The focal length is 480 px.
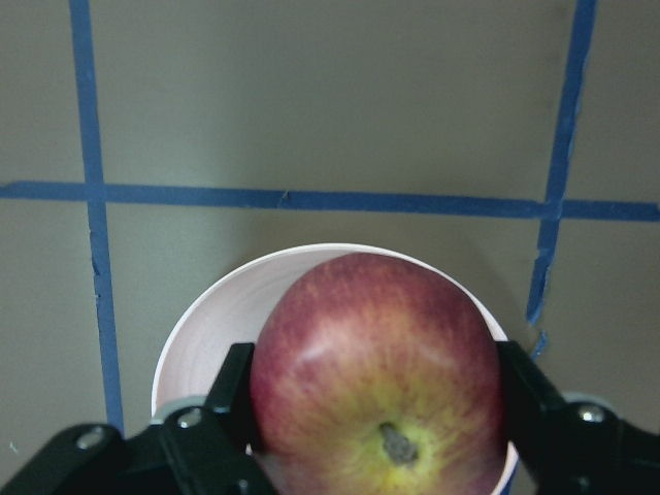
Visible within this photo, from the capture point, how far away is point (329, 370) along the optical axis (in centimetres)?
11.2

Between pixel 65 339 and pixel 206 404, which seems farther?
pixel 65 339

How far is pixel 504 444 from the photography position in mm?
125

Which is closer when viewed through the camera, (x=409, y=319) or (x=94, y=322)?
(x=409, y=319)

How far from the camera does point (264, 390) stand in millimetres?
120

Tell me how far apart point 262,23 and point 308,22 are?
0.073ft

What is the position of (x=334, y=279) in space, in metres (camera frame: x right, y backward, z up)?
(-0.001, -0.129, -0.009)

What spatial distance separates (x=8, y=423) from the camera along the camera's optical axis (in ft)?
0.95

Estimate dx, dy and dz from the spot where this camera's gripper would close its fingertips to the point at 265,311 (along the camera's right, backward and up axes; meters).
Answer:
(-0.050, -0.098, 0.003)

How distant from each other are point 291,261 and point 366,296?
0.387ft

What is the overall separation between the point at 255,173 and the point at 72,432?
0.17m

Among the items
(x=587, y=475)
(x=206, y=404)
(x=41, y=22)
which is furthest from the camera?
(x=41, y=22)

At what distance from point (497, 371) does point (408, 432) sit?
1.18 inches

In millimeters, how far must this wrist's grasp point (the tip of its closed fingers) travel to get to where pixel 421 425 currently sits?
46

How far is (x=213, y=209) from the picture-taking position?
0.25m

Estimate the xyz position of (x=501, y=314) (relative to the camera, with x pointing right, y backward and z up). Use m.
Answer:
(0.090, -0.264, -0.037)

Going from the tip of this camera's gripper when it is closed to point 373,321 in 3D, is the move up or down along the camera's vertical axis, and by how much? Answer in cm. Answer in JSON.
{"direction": "up", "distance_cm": 2.1}

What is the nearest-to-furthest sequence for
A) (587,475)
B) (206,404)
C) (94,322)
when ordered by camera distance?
(587,475) → (206,404) → (94,322)

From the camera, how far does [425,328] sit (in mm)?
116

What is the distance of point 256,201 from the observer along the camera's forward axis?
0.827 ft

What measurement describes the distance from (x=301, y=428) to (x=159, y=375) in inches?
6.25

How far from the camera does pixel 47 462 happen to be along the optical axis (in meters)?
0.09

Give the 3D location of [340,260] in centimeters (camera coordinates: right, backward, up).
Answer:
(0.1, -14.0, -0.4)

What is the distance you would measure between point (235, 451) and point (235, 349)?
59 millimetres

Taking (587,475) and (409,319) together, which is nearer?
(587,475)

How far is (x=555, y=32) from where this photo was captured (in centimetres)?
22.8

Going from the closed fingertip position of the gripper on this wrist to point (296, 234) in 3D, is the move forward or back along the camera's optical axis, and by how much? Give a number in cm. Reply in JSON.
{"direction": "forward", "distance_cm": 9.7}
